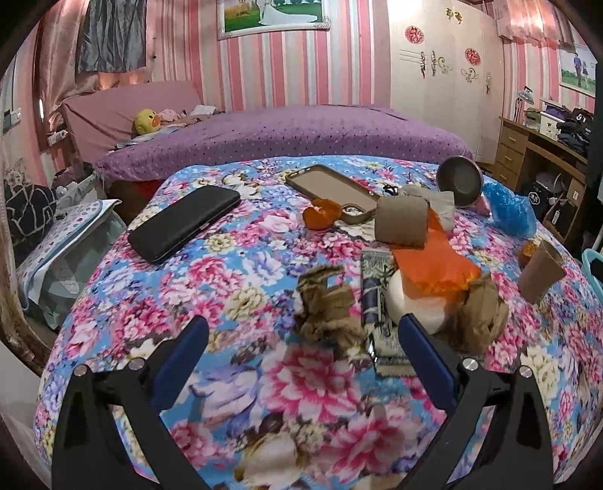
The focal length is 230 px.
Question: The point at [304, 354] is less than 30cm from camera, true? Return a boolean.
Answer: True

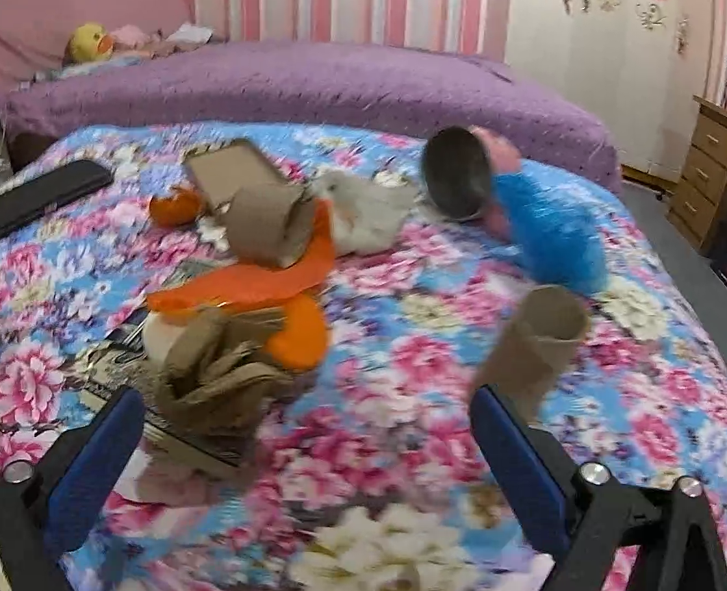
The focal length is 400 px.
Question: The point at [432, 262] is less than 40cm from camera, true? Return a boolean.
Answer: True

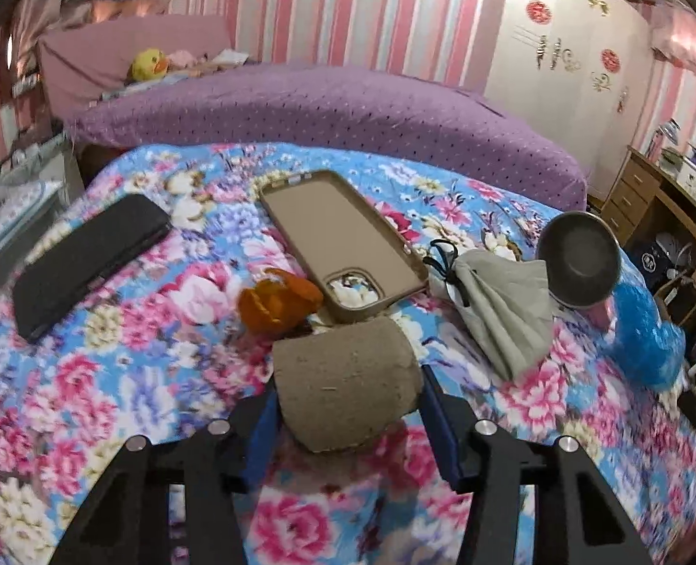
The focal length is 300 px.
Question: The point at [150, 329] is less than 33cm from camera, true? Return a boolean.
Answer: True

